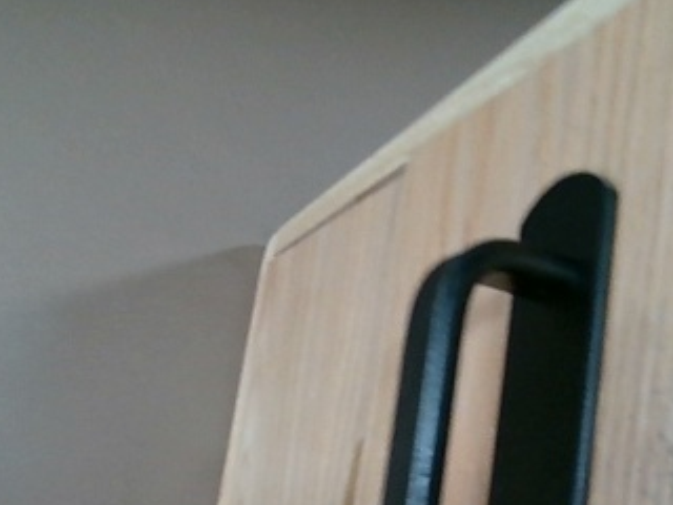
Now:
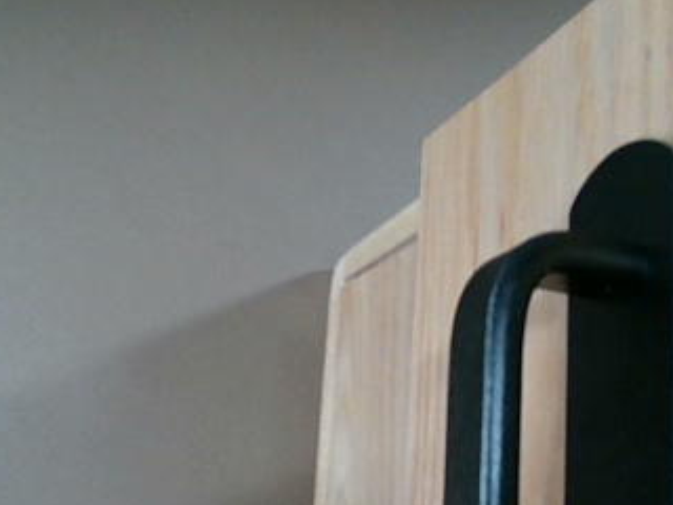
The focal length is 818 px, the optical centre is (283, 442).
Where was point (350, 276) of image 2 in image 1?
[278, 252]
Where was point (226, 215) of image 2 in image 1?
[165, 182]
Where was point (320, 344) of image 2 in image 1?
[245, 315]
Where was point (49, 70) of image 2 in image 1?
[5, 23]
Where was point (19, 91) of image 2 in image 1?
out of view
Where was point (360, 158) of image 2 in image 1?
[302, 143]
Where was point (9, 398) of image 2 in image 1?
out of view
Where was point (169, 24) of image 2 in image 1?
out of view
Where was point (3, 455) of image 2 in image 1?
out of view
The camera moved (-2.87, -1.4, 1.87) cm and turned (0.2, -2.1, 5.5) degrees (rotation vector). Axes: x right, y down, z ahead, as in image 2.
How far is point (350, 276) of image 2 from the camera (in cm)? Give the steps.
Match in image 1: (278, 252)
Lens distortion: small
Without the rotation = (278, 252) rotated by (-0.2, 2.1, -5.5) degrees = (290, 255)
Disparity in x = 290 - 350 = -60 px
Pixels from centre = 290 - 283 = 7 px
Depth = (focal length · move right - pixels from centre · move ahead) / disparity = (818 · (-2.87) - 7 · 1.87) / (-60) = (-2347.66 - 13.09) / (-60) = -2360.75 / (-60) = 39.3 cm
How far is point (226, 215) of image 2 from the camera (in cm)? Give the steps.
Match in image 1: (165, 182)
Lens distortion: small
Without the rotation = (165, 182) rotated by (-0.2, 2.1, -5.5) degrees = (171, 197)
Disparity in x = 171 - 226 = -55 px
Pixels from centre = 171 - 283 = -112 px
Depth = (focal length · move right - pixels from centre · move ahead) / disparity = (818 · (-2.87) - (-112) · 1.87) / (-55) = (-2347.66 - (-209.44)) / (-55) = -2138.22 / (-55) = 38.9 cm
